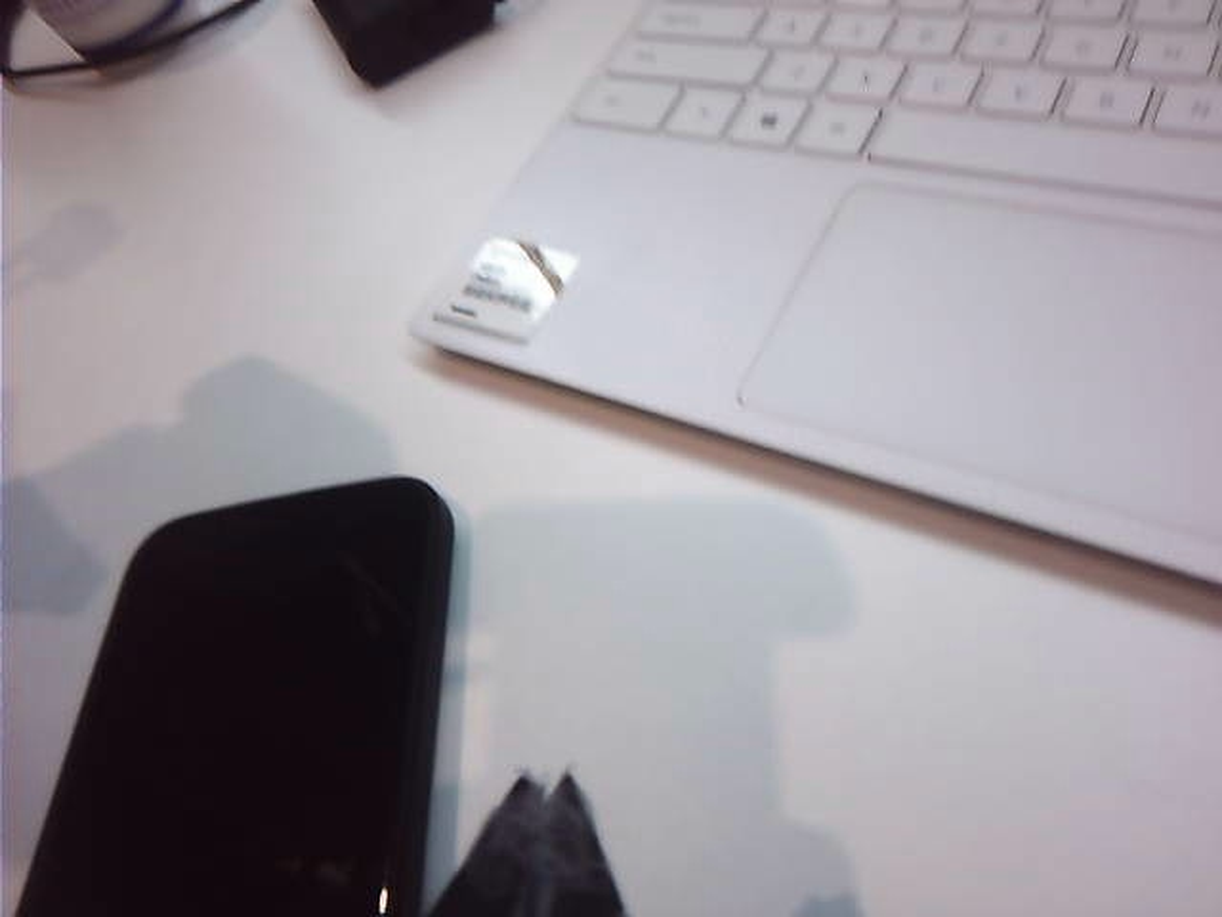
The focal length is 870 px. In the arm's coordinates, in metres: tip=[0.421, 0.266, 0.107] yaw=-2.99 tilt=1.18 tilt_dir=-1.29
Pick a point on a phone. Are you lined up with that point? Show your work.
Phone: at (249, 772)
Where the gripper would land if it went straight down: (680, 889)
Gap right in the image ~ -0.082 m
Gap up in the image ~ 0.021 m
Image right, in the arm's axes = (cos(yaw), sin(yaw)) = (cos(-2.99), sin(-2.99)) = (-0.989, -0.151)
Image up, in the arm's axes = (-sin(yaw), cos(yaw)) = (0.151, -0.989)
Move = gap right * image right + gap up * image up = -0.082 * (-0.989, -0.151) + 0.021 * (0.151, -0.989) = (0.084, -0.008) m
New position = tip + move = (0.421, 0.266) + (0.084, -0.008) = (0.505, 0.258) m
Length of the move = sqrt(0.084**2 + (-0.008)**2) = 0.084 m
Lined up (within 0.02 m)? 0.084 >= 0.02, so no
